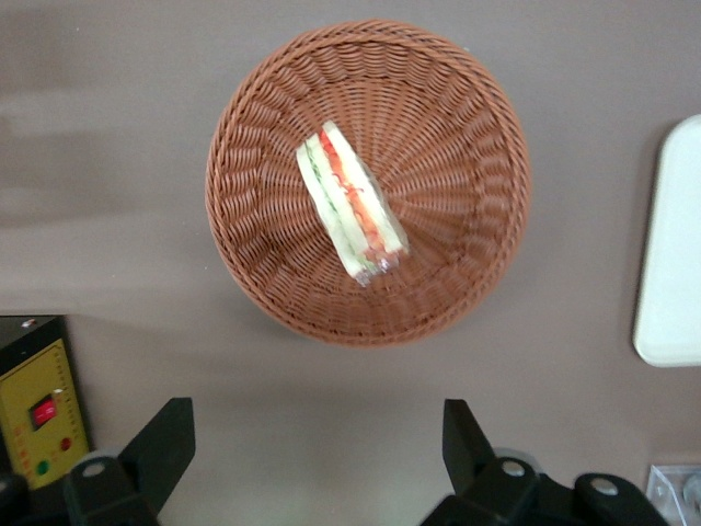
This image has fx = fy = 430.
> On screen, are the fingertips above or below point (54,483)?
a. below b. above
b
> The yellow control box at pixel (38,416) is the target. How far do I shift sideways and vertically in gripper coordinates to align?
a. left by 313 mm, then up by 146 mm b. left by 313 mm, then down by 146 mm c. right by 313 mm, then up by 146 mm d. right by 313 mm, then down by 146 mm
b
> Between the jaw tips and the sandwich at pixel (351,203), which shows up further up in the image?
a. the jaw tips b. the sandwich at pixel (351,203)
b
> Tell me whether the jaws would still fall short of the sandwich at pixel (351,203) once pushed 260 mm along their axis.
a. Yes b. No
b
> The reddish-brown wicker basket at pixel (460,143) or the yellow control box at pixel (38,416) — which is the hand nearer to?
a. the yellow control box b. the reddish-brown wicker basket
b
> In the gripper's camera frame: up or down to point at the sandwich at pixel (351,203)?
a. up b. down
a
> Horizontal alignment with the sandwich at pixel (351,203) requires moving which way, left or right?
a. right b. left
a
